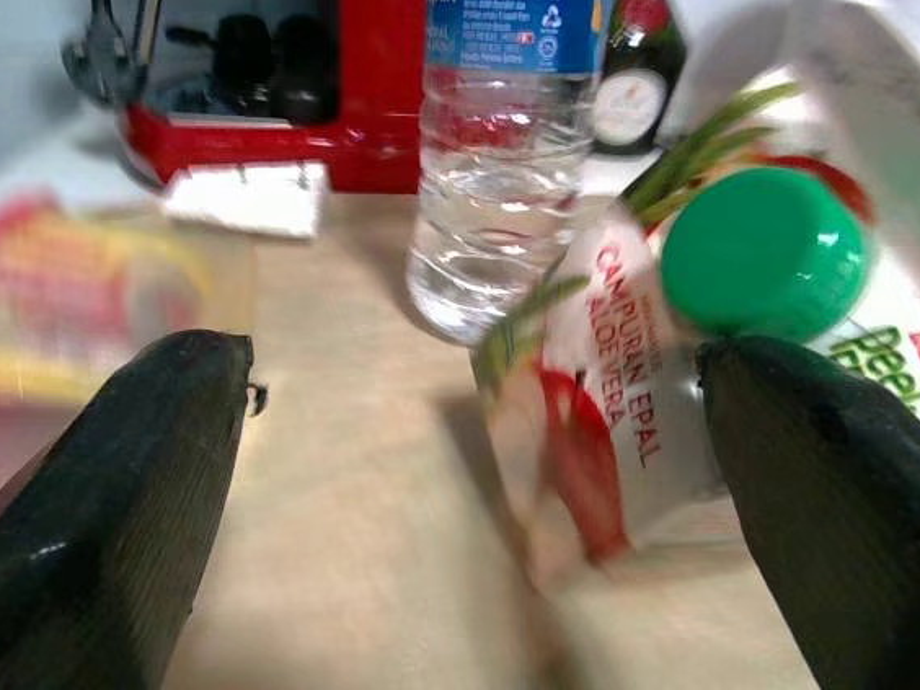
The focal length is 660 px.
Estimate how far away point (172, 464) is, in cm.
6.9
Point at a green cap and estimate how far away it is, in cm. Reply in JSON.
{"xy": [765, 256], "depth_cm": 10.1}
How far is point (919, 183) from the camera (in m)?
0.103
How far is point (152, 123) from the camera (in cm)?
38.5
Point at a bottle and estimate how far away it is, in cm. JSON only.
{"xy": [646, 46], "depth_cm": 50.3}
